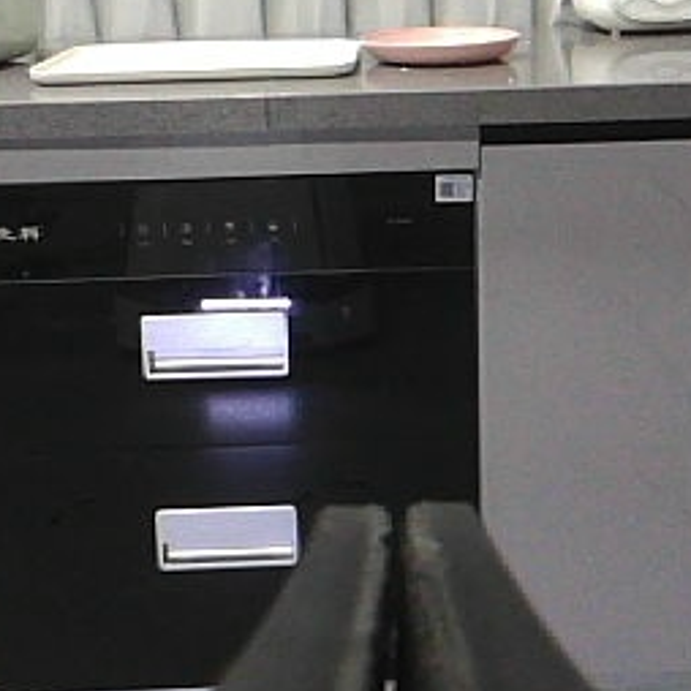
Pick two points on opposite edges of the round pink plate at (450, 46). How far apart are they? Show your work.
Physical size: about 18.8 cm
Edges: (363, 46), (518, 46)
Size in pixels = 518 - 363 = 155 px
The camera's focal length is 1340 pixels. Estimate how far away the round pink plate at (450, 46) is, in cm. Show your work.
Distance from the camera = focal length * physical size / size in pixels = 1340 * 18.8 / 155 = 162.5 cm
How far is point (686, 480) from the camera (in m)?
1.505
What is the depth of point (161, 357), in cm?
150.6
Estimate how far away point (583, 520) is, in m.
1.508
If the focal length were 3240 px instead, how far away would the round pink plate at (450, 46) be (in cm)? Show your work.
Distance from the camera = focal length * physical size / size in pixels = 3240 * 18.8 / 155 = 393.0 cm
